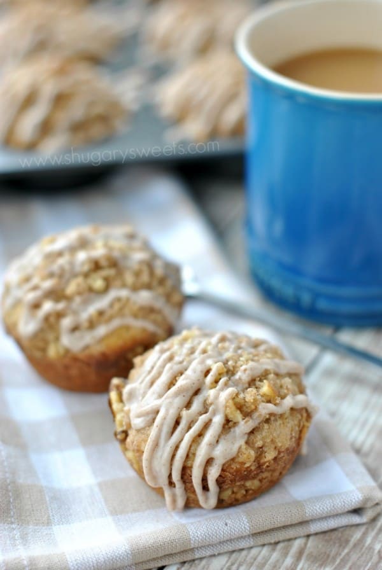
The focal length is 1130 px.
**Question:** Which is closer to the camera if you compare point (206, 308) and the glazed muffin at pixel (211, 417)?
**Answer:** the glazed muffin at pixel (211, 417)

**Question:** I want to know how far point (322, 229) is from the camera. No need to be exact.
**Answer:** 52 cm

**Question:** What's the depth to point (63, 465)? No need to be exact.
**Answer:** 45 cm

